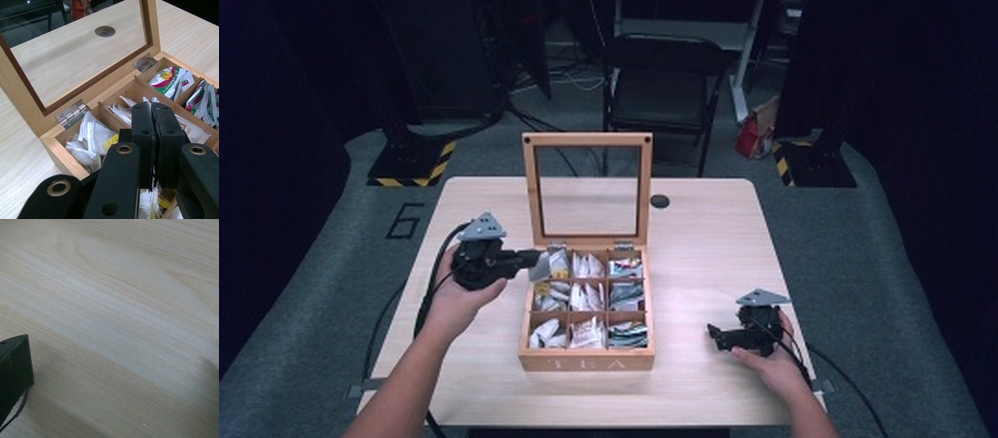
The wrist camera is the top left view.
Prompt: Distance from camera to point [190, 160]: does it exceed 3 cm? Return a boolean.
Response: true

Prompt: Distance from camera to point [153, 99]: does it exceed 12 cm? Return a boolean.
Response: true

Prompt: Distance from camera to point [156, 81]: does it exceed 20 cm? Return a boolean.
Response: true

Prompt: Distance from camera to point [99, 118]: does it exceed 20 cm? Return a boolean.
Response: true

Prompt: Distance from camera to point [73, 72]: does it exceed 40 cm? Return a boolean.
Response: false

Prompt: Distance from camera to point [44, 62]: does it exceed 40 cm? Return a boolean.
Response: false

